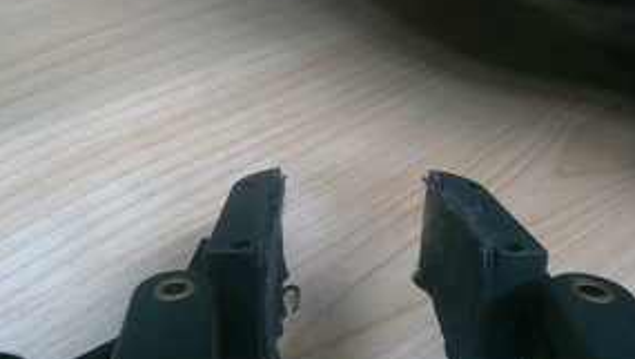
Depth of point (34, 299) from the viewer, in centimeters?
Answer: 11.4 centimeters
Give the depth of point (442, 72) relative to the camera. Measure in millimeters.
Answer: 182 millimeters
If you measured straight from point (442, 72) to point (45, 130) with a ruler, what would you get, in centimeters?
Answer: 13.5 centimeters
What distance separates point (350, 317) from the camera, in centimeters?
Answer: 12.4 centimeters
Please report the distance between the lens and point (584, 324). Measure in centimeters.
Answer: 6.3 centimeters
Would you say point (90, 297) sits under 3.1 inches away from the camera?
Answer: no
